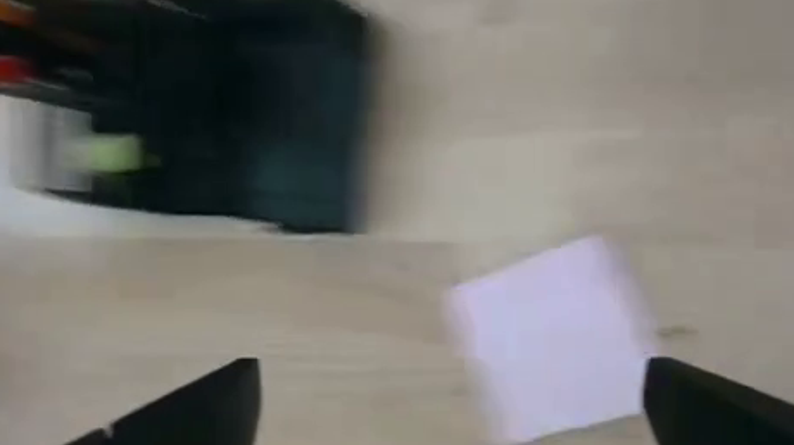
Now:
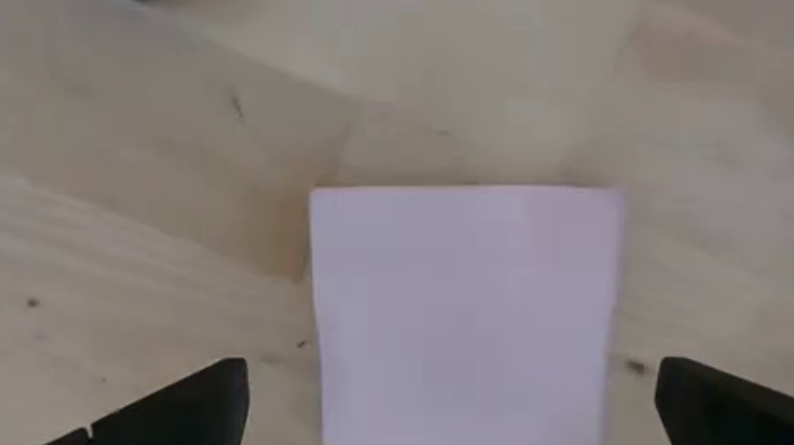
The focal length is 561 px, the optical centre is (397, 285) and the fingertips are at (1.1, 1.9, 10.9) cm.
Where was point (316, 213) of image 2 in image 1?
[451, 302]
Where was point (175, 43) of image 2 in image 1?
[369, 249]
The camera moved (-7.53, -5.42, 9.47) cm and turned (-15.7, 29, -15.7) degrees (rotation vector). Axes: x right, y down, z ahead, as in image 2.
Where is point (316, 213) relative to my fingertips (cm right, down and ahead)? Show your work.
Match in image 1: (451, 302)
Lens distortion: small
Corrected for the turn = (451, 302) rotated by (15.7, -29, 15.7) degrees = (168, 112)
Shift in x = 168 − 316 = -148 px
Pixels from centre = 168 − 397 = -229 px
Depth = (focal length × move right − pixels from centre × move ahead) ÷ shift = (561 × (-7.53) − (-229) × 9.47) ÷ (-148) = (-4224.33 − (-2168.63)) ÷ (-148) = -2055.7 ÷ (-148) = 13.9 cm
Right of the camera = (x − centre x) × depth ÷ focal length = (316 − 397) × 13.9 ÷ 561 = -2.0 cm
Down from the camera = (y − centre y) × depth ÷ focal length = (213 − 285) × 13.9 ÷ 561 = -1.8 cm
Offset = (right, down, depth) − fingertips = (-2.0, -1.8, 13.9) − (1.1, 1.9, 10.9) = (-3.1, -3.7, 3.0) cm
Would the fingertips close on that exact spot? no
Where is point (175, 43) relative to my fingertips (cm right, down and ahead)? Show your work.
Match in image 1: (369, 249)
Lens distortion: small
Corrected for the turn = (369, 249) rotated by (15.7, -29, 15.7) degrees = (77, 11)
Shift in x = 77 − 175 = -98 px
Pixels from centre = 77 − 397 = -320 px
Depth = (focal length × move right − pixels from centre × move ahead) ÷ shift = (561 × (-7.53) − (-320) × 9.47) ÷ (-98) = (-4224.33 − (-3030.4)) ÷ (-98) = -1193.93 ÷ (-98) = 12.2 cm
Right of the camera = (x − centre x) × depth ÷ focal length = (175 − 397) × 12.2 ÷ 561 = -4.8 cm
Down from the camera = (y − centre y) × depth ÷ focal length = (43 − 285) × 12.2 ÷ 561 = -5.3 cm
Offset = (right, down, depth) − fingertips = (-4.8, -5.3, 12.2) − (1.1, 1.9, 10.9) = (-5.9, -7.2, 1.3) cm
Would the fingertips close on that exact spot? no
